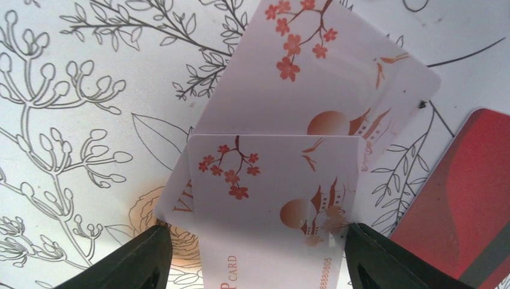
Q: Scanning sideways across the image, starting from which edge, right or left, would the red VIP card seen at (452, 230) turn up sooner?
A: Right.
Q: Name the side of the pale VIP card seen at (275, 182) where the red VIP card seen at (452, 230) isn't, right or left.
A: Left.
